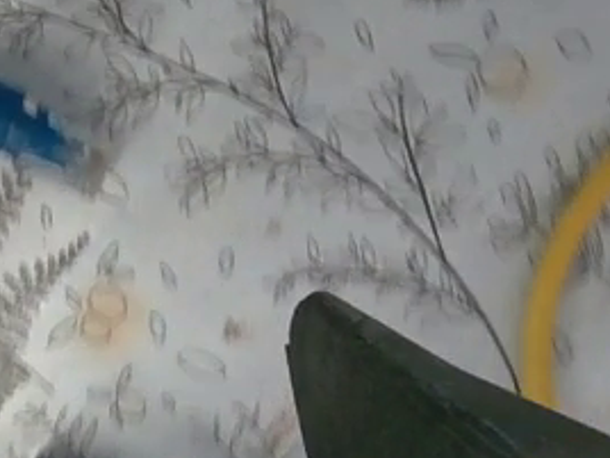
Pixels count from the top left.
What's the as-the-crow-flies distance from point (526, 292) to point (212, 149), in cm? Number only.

7.1

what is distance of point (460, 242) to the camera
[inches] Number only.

8.6

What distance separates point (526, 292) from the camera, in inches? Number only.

8.8

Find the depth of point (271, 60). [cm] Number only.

20.4

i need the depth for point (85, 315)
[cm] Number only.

21.5

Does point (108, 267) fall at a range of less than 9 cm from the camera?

No.

